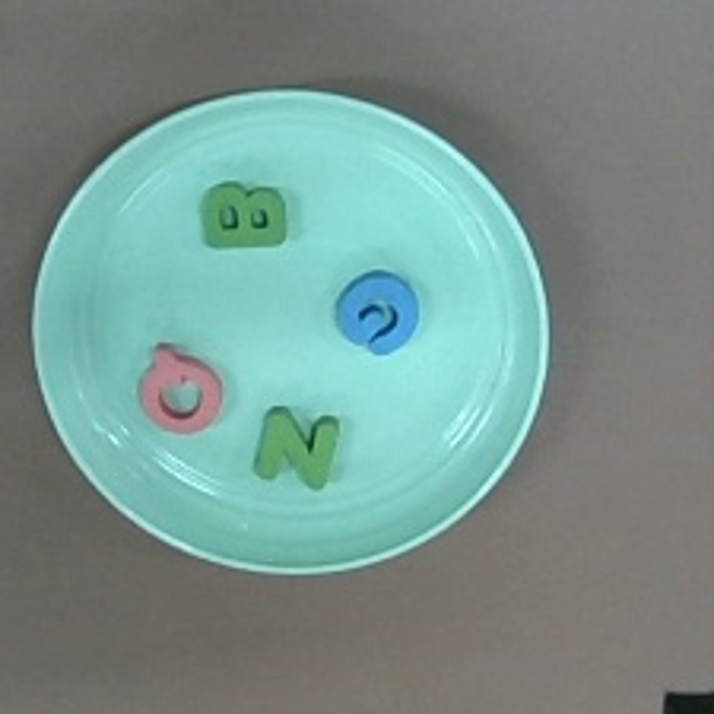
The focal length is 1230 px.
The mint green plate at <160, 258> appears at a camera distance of 19.1 inches.
